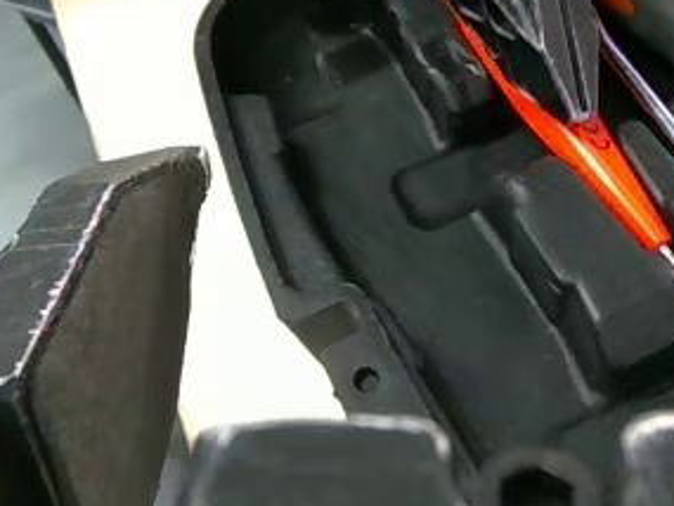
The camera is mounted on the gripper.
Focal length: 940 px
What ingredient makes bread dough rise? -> Yeast
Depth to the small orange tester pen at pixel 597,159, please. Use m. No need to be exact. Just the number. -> 0.20
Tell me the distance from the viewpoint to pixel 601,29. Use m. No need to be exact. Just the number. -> 0.23
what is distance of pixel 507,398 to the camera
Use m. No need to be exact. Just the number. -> 0.20
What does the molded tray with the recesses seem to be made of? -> It seems to be made of hard plastic.
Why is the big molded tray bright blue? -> The molded tray is actually black, not blue.
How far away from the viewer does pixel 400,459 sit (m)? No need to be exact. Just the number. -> 0.05
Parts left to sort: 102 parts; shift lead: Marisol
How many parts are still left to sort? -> 102 parts
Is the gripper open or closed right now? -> It looks open
